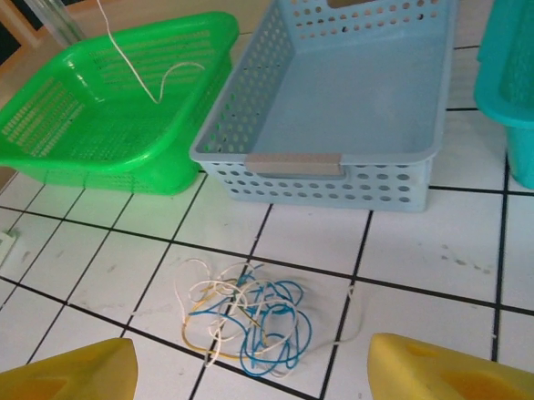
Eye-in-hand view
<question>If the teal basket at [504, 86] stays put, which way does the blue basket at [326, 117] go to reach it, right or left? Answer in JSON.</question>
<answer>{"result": "right"}</answer>
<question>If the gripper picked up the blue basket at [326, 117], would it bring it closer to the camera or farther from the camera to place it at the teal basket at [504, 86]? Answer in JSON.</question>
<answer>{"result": "closer"}</answer>
